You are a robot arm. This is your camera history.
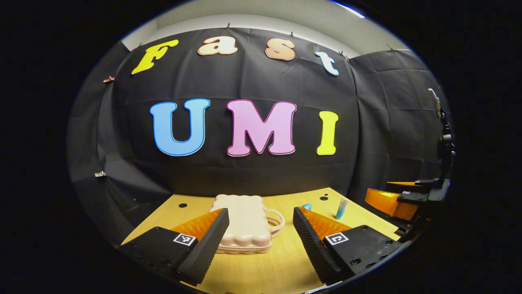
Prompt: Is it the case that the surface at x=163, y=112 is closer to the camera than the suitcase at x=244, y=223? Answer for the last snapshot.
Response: No

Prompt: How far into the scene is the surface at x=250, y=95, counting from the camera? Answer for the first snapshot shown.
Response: 60.4 cm

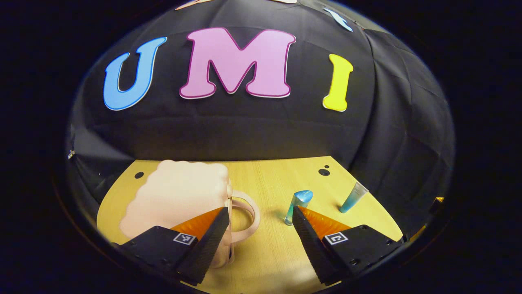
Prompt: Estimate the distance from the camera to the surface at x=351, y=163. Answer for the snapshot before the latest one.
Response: 83.4 cm

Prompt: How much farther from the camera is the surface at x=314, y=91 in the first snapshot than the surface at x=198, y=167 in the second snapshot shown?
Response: 39.5 cm

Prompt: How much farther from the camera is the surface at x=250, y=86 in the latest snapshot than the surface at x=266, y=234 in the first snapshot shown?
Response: 7.4 cm

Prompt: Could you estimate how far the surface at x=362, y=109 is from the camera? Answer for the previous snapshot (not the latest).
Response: 77.2 cm

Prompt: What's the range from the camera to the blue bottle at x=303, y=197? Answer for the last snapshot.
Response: 24.4 cm

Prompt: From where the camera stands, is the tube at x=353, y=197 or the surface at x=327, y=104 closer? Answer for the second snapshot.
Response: The tube at x=353, y=197

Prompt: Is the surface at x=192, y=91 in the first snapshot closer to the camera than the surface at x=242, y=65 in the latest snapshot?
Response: No

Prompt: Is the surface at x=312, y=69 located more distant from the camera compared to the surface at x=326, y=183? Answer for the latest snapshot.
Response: No

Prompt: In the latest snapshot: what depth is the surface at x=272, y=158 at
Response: 61.2 cm

